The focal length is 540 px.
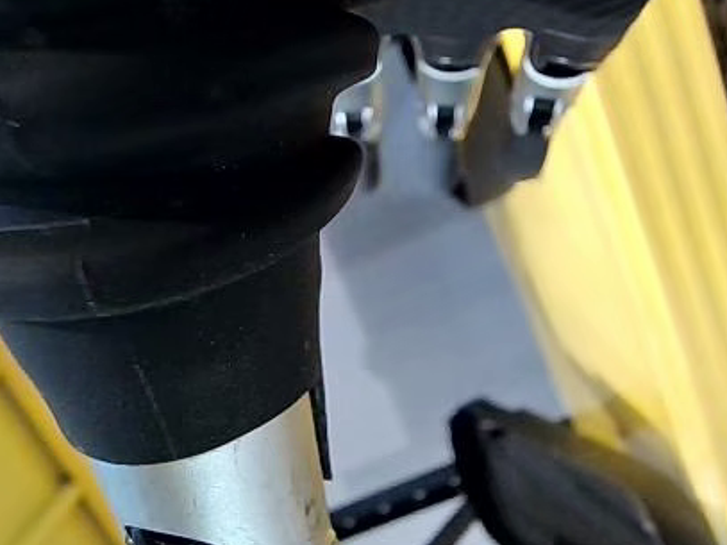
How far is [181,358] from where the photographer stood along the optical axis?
0.077m

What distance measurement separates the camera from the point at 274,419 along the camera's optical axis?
9.1 centimetres

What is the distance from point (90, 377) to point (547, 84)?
0.371 feet

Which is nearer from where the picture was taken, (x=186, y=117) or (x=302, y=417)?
(x=186, y=117)

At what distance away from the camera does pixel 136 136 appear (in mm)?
56

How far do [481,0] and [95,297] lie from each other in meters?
0.072

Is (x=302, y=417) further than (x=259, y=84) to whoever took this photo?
Yes

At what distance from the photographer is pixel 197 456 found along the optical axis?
0.087 meters

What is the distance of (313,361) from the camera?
93 millimetres

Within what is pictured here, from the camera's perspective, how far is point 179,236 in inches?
2.47

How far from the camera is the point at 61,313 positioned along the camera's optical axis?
0.064 m

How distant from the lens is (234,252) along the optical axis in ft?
0.216

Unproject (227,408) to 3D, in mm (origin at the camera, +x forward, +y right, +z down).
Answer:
(85, -21, 21)

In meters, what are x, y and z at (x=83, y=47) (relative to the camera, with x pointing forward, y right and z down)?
(0.052, -0.027, -0.022)

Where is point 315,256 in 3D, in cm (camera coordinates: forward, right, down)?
(8.3, -0.7, -0.2)

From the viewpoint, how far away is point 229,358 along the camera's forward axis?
8.1cm

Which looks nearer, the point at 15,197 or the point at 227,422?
the point at 15,197

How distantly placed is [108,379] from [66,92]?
1.60 inches

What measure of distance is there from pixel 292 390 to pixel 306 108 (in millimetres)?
48
